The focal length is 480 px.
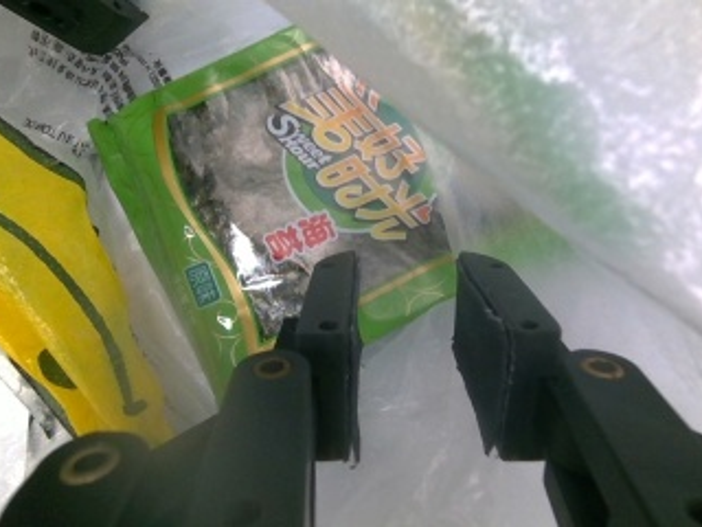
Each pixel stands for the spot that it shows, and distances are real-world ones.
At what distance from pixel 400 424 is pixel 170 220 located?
0.311 feet

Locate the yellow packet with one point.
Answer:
[14, 251]

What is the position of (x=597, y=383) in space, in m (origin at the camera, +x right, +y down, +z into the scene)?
(0.033, 0.016, 0.063)

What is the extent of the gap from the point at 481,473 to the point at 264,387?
0.329 feet

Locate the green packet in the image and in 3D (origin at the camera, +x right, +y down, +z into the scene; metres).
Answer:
[306, 198], at (-0.014, -0.020, 0.148)

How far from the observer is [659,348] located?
14.5 cm

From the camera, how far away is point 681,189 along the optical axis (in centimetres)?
15.5

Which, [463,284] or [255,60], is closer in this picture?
[463,284]

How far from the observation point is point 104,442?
6.1 centimetres

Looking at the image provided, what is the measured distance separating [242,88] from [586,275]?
0.422 ft

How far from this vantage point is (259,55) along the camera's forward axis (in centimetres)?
15.9

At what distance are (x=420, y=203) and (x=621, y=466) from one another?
10.5 centimetres

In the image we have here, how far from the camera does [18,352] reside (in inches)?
4.76

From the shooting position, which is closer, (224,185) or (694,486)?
(694,486)

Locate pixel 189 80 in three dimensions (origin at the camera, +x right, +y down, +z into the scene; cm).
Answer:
(-5.2, -6.0, 15.7)

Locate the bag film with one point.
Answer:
(672, 165)

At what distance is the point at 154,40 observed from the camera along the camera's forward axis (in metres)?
0.169

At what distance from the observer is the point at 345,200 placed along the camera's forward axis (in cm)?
14.7

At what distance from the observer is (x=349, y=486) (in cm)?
14.3

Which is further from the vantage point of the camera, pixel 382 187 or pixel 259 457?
pixel 382 187
